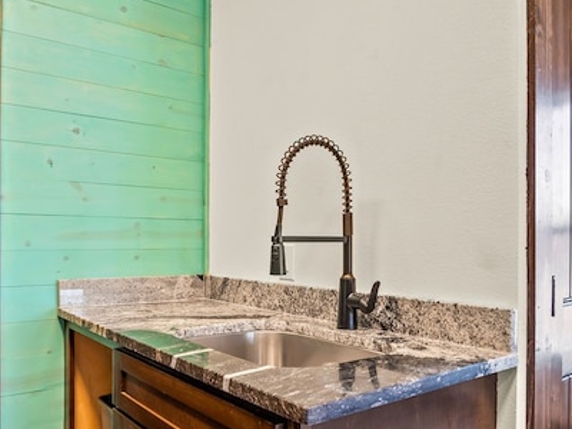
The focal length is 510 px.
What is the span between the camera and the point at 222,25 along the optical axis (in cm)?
218

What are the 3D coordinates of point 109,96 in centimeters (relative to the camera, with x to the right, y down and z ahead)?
(-68, -46, 196)

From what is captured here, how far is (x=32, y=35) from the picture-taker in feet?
5.89

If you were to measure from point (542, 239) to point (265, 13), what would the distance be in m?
1.27

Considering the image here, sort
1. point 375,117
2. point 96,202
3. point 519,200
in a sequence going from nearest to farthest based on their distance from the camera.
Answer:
1. point 519,200
2. point 375,117
3. point 96,202

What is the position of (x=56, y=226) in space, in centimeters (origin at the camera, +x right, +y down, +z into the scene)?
(-84, 4, 183)

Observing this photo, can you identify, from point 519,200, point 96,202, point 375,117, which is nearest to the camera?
point 519,200

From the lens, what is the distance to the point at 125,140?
201 centimetres

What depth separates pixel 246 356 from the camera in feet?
5.21

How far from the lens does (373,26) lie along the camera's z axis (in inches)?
60.7

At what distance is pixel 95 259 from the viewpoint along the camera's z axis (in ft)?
6.28

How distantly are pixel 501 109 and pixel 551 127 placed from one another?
0.15 meters

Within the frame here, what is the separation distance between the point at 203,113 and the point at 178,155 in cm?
23

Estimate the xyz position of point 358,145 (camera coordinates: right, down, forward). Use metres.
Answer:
(0.21, -0.21, 1.57)

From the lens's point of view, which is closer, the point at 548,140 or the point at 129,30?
the point at 548,140

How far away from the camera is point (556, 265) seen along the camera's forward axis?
52.1 inches

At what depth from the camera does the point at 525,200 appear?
1.22 m

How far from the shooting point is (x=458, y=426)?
3.76 feet

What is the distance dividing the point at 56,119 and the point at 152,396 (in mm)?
1118

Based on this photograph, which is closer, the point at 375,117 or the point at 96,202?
the point at 375,117

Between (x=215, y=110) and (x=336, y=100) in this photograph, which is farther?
(x=215, y=110)

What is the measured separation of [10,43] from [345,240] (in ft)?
4.39

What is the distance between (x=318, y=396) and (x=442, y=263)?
2.03 ft
